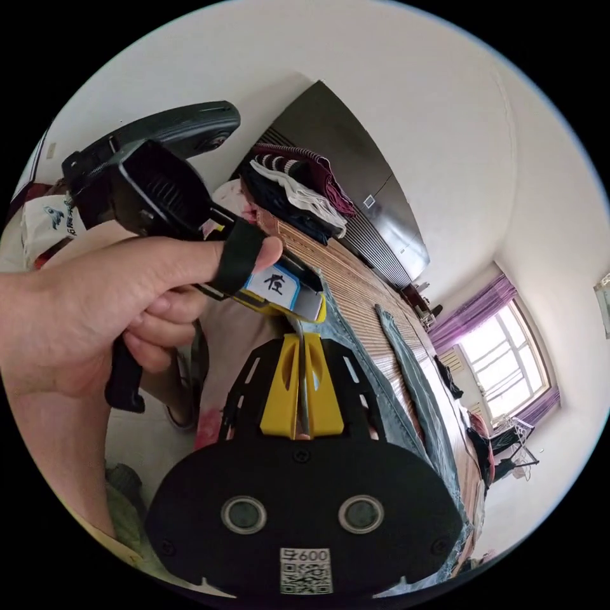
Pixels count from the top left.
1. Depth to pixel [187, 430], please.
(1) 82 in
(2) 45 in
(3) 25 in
(3)
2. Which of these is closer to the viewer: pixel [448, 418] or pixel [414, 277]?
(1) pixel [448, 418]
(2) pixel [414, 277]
(1)
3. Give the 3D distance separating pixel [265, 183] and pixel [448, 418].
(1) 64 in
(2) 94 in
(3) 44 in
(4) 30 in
(1)
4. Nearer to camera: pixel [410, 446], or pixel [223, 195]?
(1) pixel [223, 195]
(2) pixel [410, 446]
(2)
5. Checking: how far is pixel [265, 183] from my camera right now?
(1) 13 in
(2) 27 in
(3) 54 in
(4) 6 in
(2)
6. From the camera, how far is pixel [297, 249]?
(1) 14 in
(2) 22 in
(2)
